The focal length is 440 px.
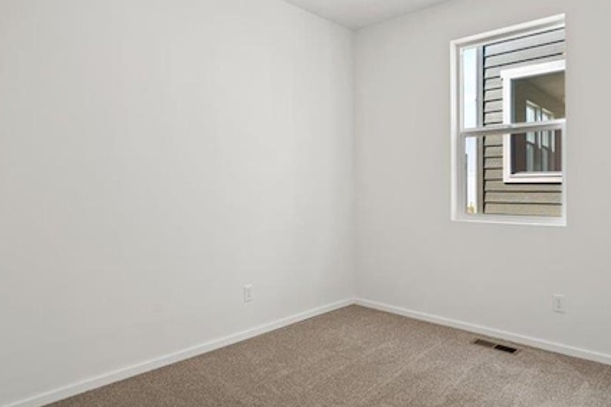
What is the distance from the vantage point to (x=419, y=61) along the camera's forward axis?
375 centimetres

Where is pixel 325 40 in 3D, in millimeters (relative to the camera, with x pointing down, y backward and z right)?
(-1519, -4053, 200)

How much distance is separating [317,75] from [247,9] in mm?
858

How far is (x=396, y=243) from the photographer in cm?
401

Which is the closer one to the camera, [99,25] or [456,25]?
[99,25]

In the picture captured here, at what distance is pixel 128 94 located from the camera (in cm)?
284

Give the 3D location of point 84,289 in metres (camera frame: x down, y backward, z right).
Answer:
(0.49, -2.71, -1.25)

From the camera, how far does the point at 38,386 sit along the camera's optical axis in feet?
8.41

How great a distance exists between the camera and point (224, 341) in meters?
3.35

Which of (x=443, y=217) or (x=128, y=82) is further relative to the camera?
(x=443, y=217)

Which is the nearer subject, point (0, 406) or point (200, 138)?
point (0, 406)

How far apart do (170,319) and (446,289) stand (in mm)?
2133

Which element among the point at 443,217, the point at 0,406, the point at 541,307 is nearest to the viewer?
the point at 0,406

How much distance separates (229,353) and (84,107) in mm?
1836

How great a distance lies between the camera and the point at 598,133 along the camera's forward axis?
2.69 metres

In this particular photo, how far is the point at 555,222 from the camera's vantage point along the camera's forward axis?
9.88 ft

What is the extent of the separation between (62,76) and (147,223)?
971mm

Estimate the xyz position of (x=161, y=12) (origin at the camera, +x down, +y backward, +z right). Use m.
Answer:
(-1.26, -2.97, -0.93)

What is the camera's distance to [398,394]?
2443 mm

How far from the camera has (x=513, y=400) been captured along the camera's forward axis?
7.56 feet

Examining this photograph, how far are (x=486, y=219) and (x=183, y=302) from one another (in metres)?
2.36

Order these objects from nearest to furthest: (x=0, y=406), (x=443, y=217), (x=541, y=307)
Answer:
(x=0, y=406) < (x=541, y=307) < (x=443, y=217)

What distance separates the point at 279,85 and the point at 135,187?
4.76ft
